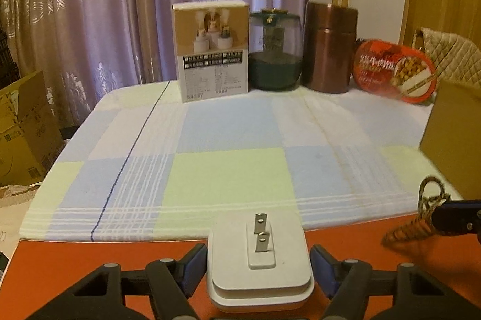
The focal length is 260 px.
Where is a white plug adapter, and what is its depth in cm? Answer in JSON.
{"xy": [259, 268], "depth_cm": 13.1}
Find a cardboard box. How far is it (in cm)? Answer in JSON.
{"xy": [469, 156], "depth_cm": 25.0}
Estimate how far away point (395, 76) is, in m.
0.480
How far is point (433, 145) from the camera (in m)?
0.321
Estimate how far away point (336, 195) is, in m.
0.279
